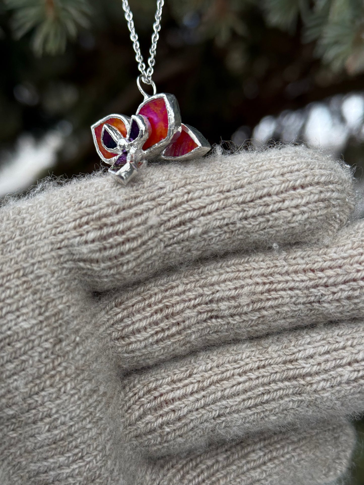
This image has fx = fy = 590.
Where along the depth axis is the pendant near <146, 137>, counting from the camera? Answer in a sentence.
It's about 16.2 centimetres away.
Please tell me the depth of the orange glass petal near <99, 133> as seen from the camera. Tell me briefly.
About 17.0 centimetres from the camera.
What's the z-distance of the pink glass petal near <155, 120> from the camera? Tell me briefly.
About 16.3 centimetres from the camera.
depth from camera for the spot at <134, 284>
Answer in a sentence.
Its depth is about 16.8 centimetres.
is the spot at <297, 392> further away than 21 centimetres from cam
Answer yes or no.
no
